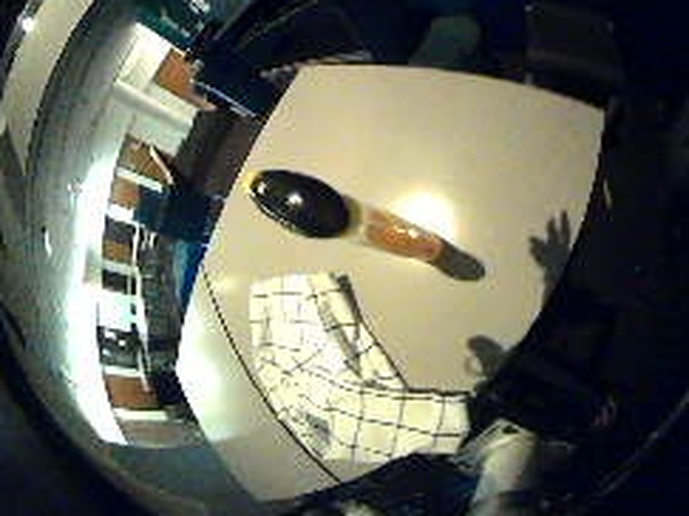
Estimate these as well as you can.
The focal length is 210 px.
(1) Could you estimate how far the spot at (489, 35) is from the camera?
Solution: 53.9 cm or so.
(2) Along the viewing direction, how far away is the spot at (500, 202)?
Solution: It's about 22.6 cm away.
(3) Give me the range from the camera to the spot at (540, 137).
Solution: Depth: 18.2 cm.
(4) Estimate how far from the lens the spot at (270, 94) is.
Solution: Roughly 200.8 cm.
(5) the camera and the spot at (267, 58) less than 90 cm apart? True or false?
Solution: False
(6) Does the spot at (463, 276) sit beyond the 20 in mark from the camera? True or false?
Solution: False
